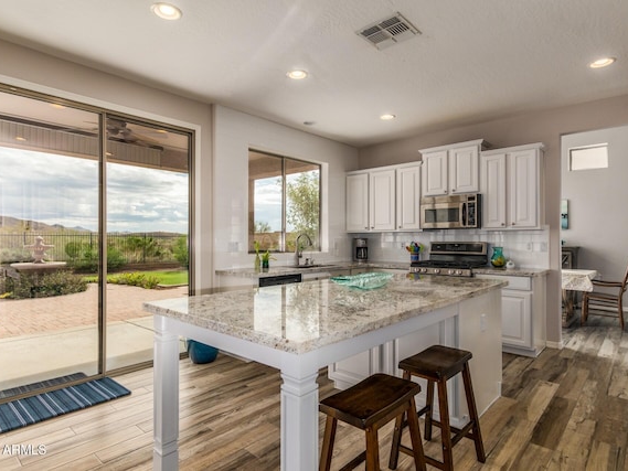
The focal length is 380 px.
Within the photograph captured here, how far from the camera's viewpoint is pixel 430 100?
12.9ft

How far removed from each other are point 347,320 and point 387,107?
325cm

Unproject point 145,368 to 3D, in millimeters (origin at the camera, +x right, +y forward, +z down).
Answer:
(-1574, 3582, 1246)

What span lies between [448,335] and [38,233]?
124 inches

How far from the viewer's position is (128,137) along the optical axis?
3589 mm

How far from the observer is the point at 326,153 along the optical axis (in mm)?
5462

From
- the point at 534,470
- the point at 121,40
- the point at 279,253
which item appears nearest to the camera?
the point at 534,470

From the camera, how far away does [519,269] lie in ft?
13.9

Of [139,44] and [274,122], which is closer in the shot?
[139,44]

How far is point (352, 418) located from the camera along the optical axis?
1403mm

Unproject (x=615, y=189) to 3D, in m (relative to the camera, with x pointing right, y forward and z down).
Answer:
(4.99, 6.21, -0.77)

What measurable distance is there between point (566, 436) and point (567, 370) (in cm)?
140

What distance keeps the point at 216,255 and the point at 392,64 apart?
2.53 m

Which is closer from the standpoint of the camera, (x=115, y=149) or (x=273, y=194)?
(x=115, y=149)

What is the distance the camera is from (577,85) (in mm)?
3482

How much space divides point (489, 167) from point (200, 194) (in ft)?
10.6

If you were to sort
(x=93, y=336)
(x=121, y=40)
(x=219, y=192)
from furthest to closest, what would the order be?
(x=219, y=192)
(x=93, y=336)
(x=121, y=40)

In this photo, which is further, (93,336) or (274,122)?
(274,122)

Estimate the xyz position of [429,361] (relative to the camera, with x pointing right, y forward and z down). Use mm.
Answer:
(608, 1983, 659)

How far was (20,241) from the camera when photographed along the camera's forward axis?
294 cm

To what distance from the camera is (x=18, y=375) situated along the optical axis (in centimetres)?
295

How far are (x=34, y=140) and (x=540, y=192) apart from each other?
4.74 metres

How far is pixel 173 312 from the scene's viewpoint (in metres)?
1.69
